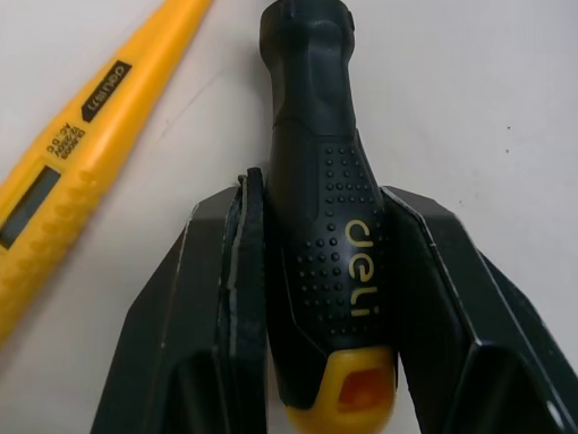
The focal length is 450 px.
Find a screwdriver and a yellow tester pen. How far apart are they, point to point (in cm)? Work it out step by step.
Screwdriver: pixel (320, 204), depth ≈ 8.0 cm
Yellow tester pen: pixel (60, 160), depth ≈ 9.6 cm
Difference across the image ≈ 5.6 cm
Depth difference = 9.6 - 8.0 = 1.6 cm
Total distance = sqrt(difference across the image^2 + depth difference^2) = sqrt(5.6^2 + 1.6^2) = 5.8 cm
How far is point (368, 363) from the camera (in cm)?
7.3
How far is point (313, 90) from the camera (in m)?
0.093
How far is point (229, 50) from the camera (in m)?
0.112
